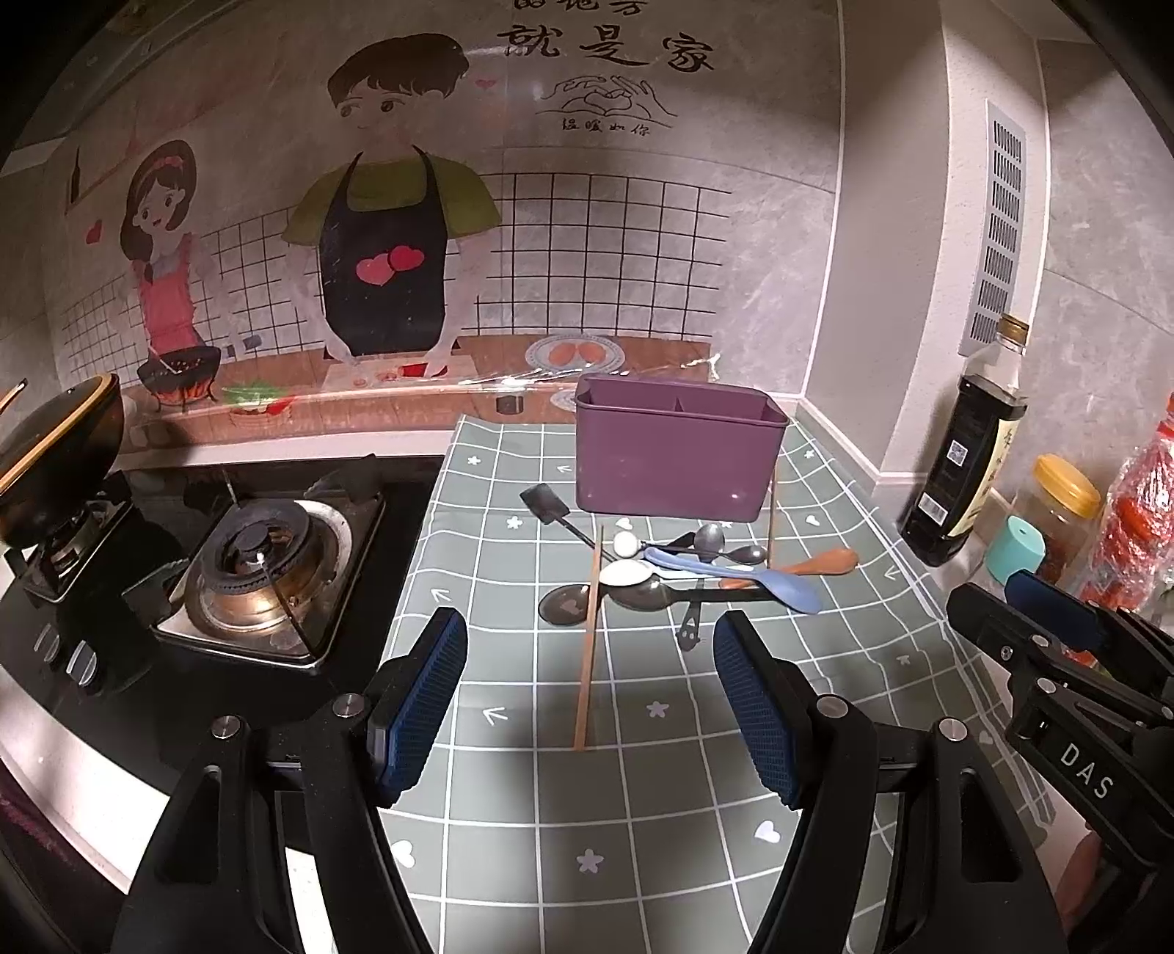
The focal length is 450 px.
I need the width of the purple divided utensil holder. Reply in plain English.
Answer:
Close to 0.18 metres.
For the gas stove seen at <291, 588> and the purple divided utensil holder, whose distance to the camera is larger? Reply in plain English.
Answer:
The purple divided utensil holder sits farther back.
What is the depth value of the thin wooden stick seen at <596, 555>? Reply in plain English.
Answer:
The depth is 0.37 metres.
